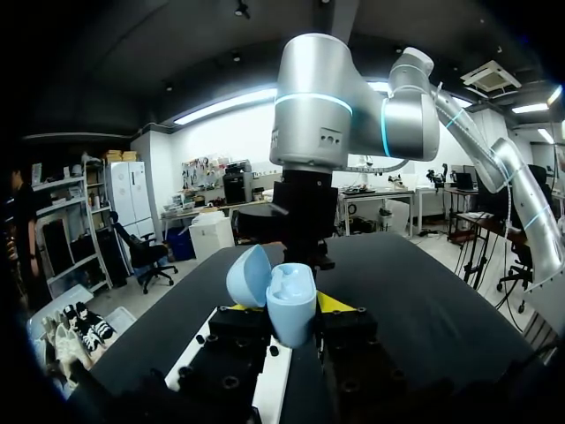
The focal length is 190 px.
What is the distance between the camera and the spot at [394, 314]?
From the viewpoint of this photo, the spot at [394, 314] is 25 cm away.
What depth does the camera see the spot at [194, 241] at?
From the viewpoint of this photo, the spot at [194, 241] is 216 cm away.
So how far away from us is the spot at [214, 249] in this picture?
The spot at [214, 249] has a depth from the camera of 214 cm.
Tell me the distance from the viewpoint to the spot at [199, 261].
In camera coordinates, the spot at [199, 261] has a depth of 223 cm.
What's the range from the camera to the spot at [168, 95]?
From the look of it, the spot at [168, 95] is 234 cm from the camera.
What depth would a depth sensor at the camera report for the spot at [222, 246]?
Measured from the camera, the spot at [222, 246] is 218 cm away.
